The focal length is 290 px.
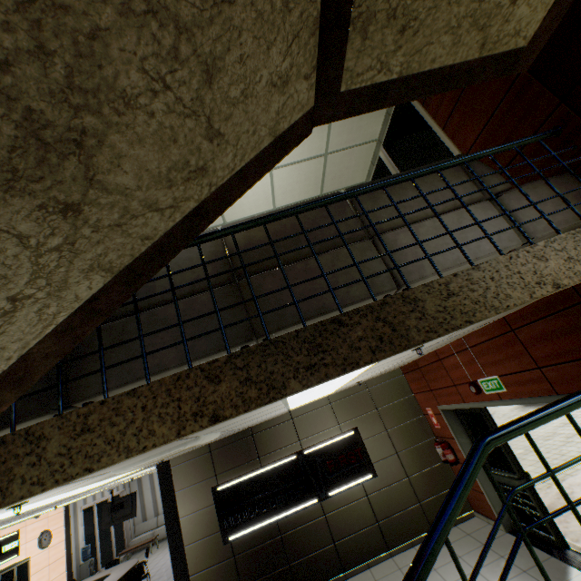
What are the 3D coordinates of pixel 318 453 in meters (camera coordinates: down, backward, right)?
(3.72, -6.62, 0.63)

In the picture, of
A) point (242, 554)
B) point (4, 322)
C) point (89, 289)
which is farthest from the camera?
point (242, 554)

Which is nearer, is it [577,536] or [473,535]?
[577,536]

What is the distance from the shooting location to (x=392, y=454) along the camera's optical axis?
6652 mm

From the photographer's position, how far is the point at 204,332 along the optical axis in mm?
1844

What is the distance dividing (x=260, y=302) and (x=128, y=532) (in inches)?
794

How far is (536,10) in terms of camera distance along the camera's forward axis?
7.04ft

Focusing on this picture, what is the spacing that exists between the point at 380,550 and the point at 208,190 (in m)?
7.64

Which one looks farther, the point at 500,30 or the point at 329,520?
the point at 329,520

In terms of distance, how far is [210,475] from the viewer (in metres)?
6.52

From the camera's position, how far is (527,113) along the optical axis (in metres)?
2.72

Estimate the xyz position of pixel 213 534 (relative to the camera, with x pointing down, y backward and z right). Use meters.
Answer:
(5.11, -6.09, -1.61)

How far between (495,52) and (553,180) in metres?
1.14

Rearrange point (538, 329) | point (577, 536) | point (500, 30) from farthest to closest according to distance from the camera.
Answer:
1. point (577, 536)
2. point (538, 329)
3. point (500, 30)

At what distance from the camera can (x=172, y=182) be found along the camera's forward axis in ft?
4.97

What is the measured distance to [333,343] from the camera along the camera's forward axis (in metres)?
1.54

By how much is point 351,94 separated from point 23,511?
6434 millimetres

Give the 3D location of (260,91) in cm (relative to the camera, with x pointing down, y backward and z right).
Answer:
(-112, -163, -17)

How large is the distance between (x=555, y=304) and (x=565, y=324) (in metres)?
0.22

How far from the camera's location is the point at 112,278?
5.13 feet

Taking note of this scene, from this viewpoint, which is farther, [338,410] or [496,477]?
[338,410]

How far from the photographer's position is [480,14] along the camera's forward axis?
6.63ft

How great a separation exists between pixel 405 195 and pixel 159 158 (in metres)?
1.88
